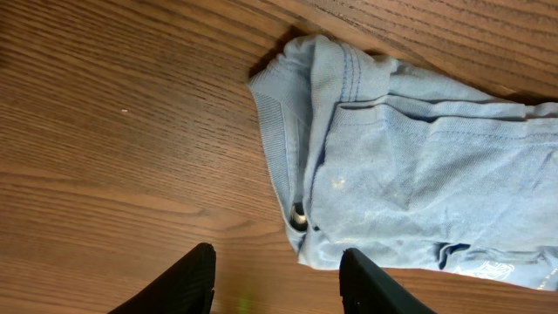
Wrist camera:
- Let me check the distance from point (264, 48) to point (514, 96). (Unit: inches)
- Close to 6.3 in.
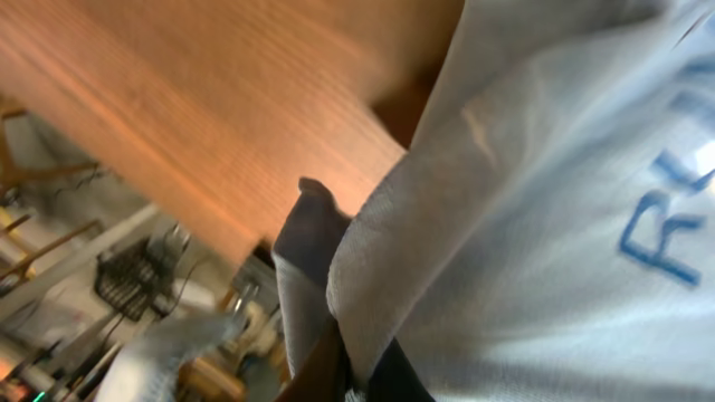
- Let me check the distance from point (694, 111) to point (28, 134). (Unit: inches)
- Close to 94.5 in.
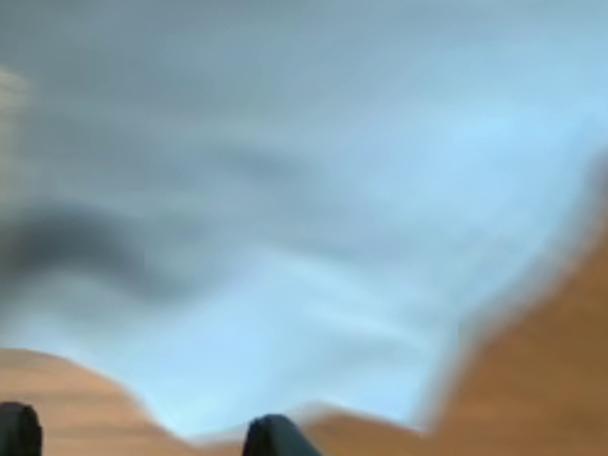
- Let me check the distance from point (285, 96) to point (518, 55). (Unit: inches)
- Close to 2.4 in.
